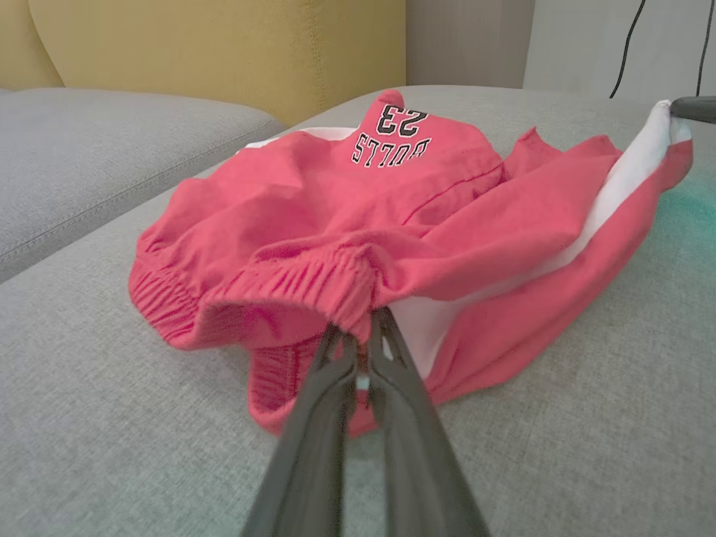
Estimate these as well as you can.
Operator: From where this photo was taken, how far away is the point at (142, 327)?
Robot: The camera is 17.7 centimetres from the point at (142, 327).
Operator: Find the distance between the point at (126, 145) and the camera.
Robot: 50.4 centimetres, roughly.
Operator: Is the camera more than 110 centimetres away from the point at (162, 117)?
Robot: No.
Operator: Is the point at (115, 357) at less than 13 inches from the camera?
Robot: Yes.
